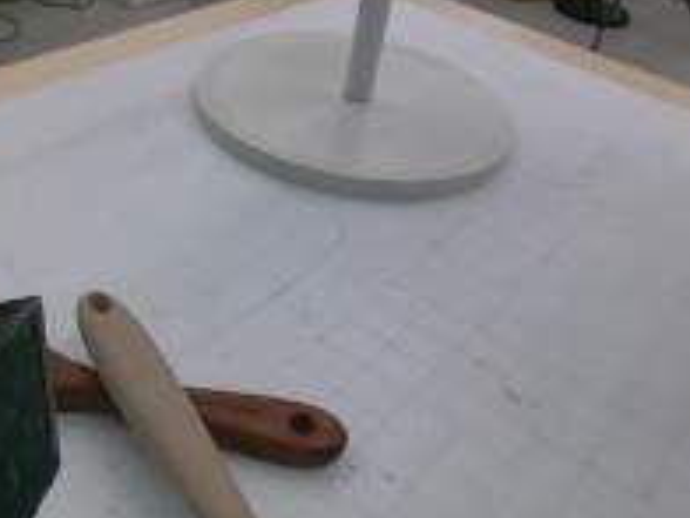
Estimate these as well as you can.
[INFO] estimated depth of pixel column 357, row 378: 32 cm.
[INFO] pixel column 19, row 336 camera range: 8 cm.
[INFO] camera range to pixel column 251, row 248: 38 cm.
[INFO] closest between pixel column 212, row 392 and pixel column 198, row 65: Pixel column 212, row 392.
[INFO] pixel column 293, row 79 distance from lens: 51 cm.
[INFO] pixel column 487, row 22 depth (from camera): 70 cm.
